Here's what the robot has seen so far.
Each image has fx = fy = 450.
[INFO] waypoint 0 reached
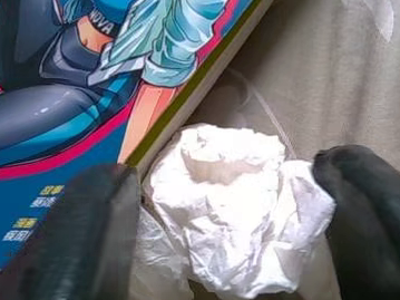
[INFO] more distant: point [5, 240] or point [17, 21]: Point [17, 21].
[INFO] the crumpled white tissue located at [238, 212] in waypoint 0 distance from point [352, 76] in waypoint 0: 69 millimeters.
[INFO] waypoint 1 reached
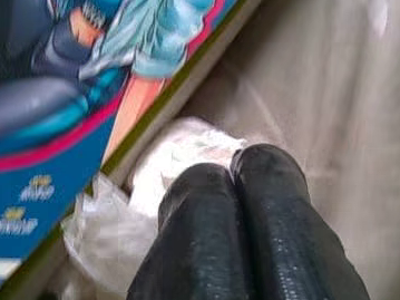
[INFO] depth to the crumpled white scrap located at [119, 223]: 109 millimeters.
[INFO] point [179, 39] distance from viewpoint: 135 millimeters.
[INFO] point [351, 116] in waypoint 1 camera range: 133 millimeters.
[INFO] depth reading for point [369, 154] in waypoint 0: 96 millimeters.
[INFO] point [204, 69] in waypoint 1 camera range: 136 millimeters.
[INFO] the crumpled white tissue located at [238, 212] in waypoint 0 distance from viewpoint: 99 millimeters.
